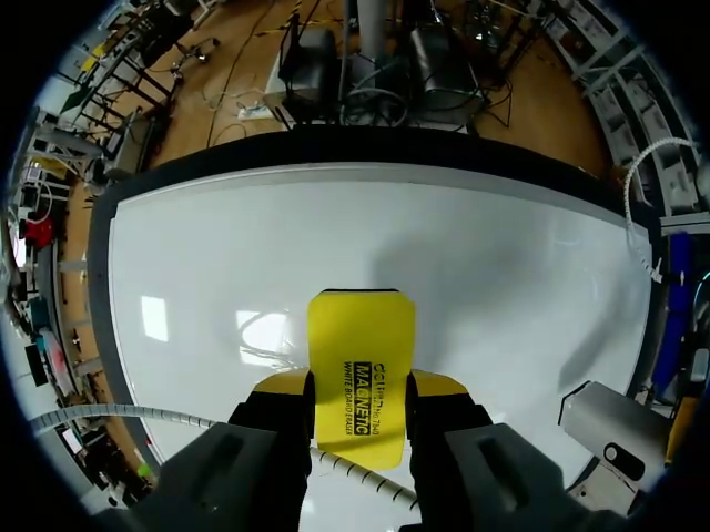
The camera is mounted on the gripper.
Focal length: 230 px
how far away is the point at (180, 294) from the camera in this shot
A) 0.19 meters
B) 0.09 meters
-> A) 0.19 meters
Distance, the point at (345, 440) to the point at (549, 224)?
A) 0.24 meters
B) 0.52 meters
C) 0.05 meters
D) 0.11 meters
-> A) 0.24 meters
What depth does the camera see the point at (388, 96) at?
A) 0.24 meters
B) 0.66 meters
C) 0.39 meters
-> B) 0.66 meters
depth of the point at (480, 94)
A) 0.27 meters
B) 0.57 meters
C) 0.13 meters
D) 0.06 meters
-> B) 0.57 meters
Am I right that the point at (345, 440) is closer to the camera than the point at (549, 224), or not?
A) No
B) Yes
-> B) Yes
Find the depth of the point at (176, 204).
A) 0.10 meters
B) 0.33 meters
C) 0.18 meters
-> C) 0.18 meters
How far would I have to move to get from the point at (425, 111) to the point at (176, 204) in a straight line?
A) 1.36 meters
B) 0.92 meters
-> B) 0.92 meters
